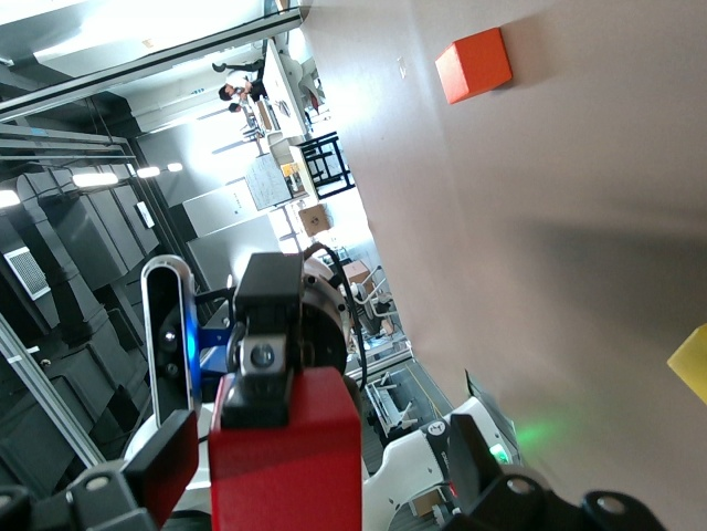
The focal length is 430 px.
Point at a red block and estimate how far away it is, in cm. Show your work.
Pixel: (472, 66)
Opposite edges: (440, 76), (506, 54)
Apparent size = √((506 − 440)² + (76 − 54)²) = 70 px
True size ≈ 6.6 cm
Distance = focal length × true size ÷ apparent size = 430 × 6.6 ÷ 70 = 40.5 cm
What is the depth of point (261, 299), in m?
0.194
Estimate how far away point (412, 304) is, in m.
1.242
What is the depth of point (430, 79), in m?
0.581
